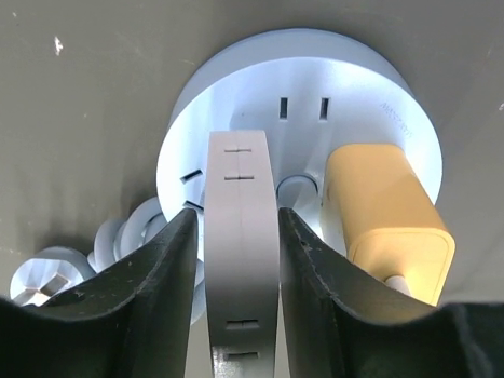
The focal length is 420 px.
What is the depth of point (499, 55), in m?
0.151
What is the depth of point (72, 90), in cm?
16.3
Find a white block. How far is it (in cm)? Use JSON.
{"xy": [243, 253], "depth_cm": 9.4}
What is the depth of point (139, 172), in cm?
18.4
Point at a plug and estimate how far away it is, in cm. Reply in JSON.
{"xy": [383, 215], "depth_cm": 11.0}
